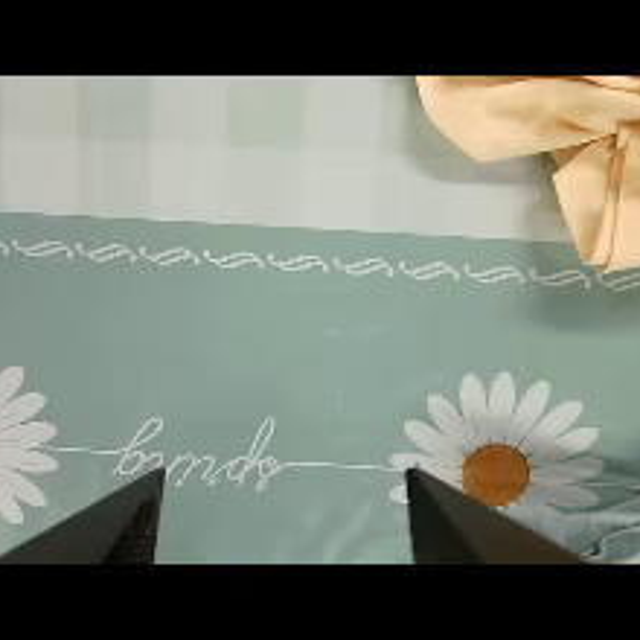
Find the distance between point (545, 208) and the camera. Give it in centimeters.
36.4
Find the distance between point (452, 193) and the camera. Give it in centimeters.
36.2
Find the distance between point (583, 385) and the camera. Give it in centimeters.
38.2
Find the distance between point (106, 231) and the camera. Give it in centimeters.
36.0
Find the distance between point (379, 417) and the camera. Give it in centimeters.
38.2
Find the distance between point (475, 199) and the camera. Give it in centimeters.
36.3
